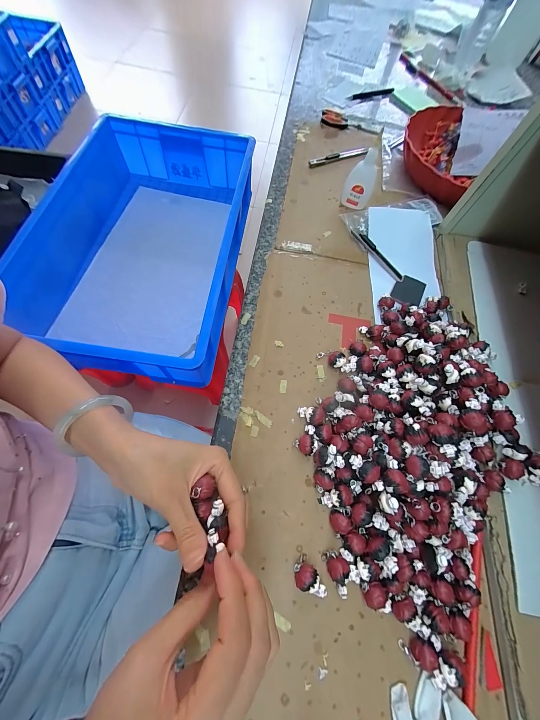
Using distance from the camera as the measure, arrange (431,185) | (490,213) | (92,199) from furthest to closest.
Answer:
1. (92,199)
2. (431,185)
3. (490,213)

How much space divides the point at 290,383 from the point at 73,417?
21.3 centimetres

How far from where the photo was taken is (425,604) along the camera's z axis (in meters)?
0.238

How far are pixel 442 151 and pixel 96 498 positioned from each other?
28.98 inches

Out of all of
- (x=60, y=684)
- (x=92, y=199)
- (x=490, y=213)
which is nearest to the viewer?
(x=60, y=684)

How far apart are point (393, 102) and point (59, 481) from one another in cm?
97.0

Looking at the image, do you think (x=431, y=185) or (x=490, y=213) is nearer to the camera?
(x=490, y=213)

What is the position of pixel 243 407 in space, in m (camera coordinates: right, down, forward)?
(-0.030, 0.054, 0.295)

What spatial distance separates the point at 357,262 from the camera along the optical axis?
1.298ft

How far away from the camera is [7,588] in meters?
0.230

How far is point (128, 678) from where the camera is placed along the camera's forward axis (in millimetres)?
144

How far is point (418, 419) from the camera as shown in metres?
0.258

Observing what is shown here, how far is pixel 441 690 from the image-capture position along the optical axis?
0.701 ft

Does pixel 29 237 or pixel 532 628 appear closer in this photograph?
pixel 532 628

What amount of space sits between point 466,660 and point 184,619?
244 millimetres

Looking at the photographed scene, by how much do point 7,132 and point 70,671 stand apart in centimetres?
243.3

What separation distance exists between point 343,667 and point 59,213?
0.875 metres

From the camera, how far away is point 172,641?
15.8cm

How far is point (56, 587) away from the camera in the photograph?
262mm

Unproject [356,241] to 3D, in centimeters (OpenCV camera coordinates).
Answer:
(13.4, -18.5, 41.0)

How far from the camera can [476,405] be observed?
0.796ft

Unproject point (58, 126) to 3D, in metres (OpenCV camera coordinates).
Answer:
(-1.527, -1.680, 1.899)

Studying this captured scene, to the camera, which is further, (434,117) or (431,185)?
(434,117)
